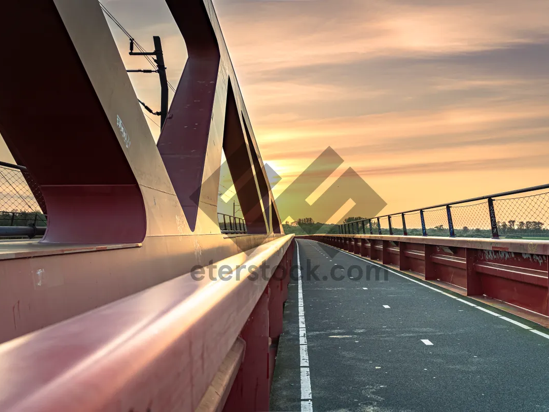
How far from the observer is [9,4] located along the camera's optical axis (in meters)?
3.03

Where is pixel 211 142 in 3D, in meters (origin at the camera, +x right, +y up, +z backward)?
(-0.93, 0.94, -7.32)

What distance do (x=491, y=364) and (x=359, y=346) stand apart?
1.74 m

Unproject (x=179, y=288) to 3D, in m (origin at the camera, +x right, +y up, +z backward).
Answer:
(-0.31, -0.27, -1.61)

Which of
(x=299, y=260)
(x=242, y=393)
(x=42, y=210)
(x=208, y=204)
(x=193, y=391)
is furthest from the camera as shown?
(x=299, y=260)

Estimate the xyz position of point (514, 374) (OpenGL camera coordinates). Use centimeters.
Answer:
(256, -179, -515)

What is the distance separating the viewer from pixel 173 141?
689 centimetres

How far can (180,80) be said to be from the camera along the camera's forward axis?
8.07 metres

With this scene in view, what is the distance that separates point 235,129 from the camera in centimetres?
1265

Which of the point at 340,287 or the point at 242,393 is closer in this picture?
the point at 242,393

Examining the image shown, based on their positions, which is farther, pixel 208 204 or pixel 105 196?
pixel 208 204

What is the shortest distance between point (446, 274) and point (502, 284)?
3.36 metres

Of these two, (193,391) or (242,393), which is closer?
(193,391)

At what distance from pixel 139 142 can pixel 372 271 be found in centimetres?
1370

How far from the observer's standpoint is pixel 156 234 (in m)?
4.31

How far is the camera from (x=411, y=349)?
6385mm

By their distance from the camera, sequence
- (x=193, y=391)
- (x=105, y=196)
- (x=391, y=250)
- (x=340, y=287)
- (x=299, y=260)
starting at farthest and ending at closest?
1. (x=299, y=260)
2. (x=391, y=250)
3. (x=340, y=287)
4. (x=105, y=196)
5. (x=193, y=391)

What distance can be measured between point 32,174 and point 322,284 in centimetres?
1043

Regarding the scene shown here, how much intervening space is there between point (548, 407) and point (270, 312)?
2.80 meters

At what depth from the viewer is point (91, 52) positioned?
3.49 meters

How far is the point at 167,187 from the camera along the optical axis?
16.5ft

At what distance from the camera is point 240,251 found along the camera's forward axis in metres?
8.36

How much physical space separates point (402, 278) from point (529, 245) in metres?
6.44
